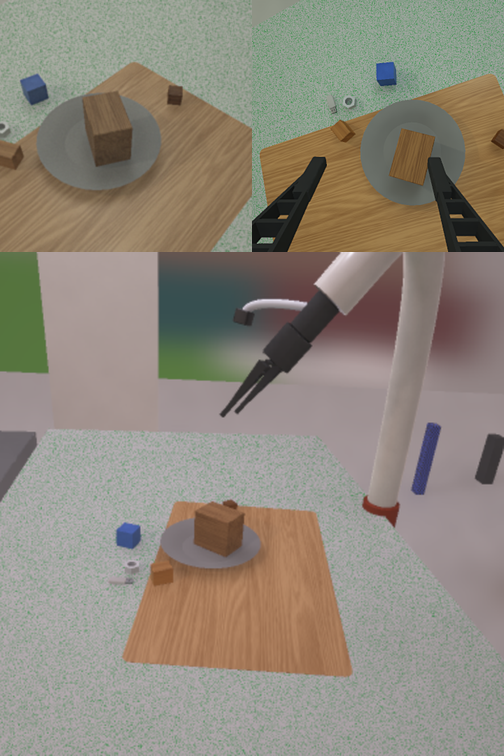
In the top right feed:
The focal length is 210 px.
Operator: How much lateral travel brings the tool tip in line with the cube at (x=503, y=138)? Reply in plain English.
Robot: The arm's lateral step to align the jaws with the cube at (x=503, y=138) is 20.6 cm right.
Operator: Relative to the gripper, how far over to the left or right is the nut at (x=347, y=99)? Reply in plain English.
Robot: To be in line with the nut at (x=347, y=99), the fingertips should slide 8.8 cm left.
Operator: my fingertips and the plug at (x=332, y=103), less than 50 cm apart? Write 1 for yes and 0 for no.
Robot: 1
